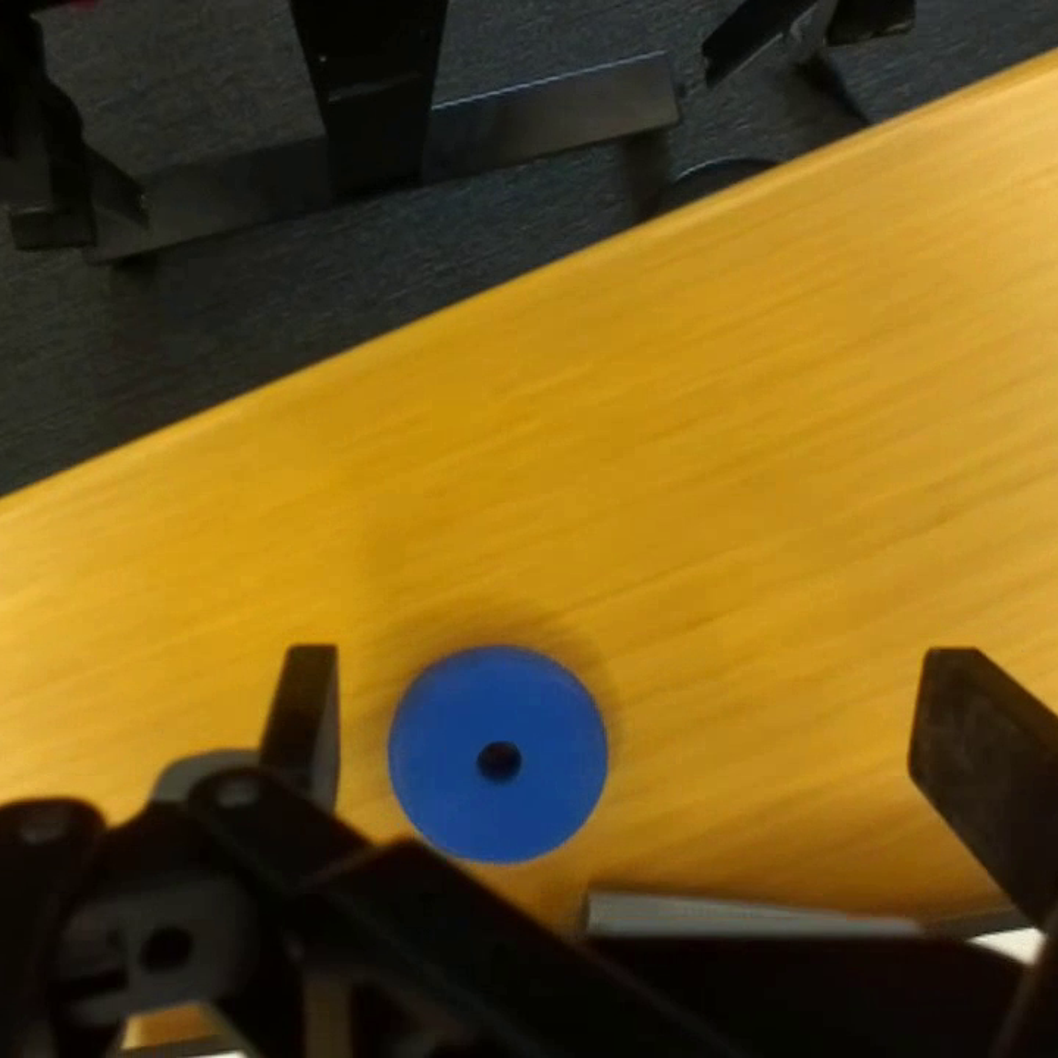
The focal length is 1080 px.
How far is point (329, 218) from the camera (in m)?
1.138
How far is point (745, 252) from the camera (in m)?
0.180
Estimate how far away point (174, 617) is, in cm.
18.5
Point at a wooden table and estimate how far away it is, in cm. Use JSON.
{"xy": [731, 440], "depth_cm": 18.5}
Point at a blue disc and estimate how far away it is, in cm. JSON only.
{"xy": [445, 753], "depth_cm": 17.5}
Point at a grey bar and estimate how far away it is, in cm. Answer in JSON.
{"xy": [556, 115], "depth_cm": 108.0}
